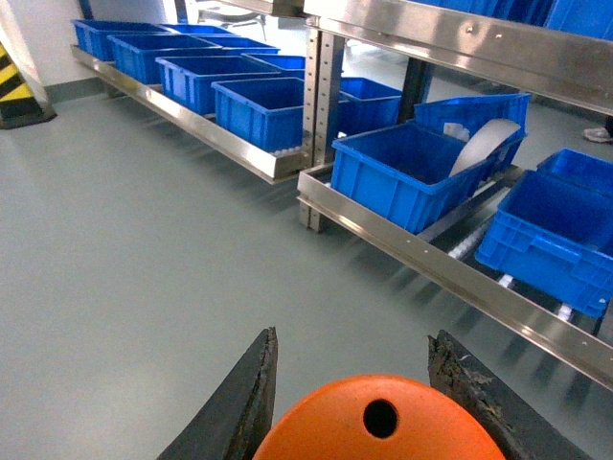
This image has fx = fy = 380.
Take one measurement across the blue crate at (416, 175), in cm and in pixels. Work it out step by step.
True size ≈ 44.0 cm
Endpoints: (348, 137), (462, 201)
Size in the image = sqrt((462 - 348)^2 + (201 - 137)^2) = 131 px
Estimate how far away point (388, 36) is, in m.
0.873
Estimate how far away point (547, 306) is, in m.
0.978
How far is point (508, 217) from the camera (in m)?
0.956
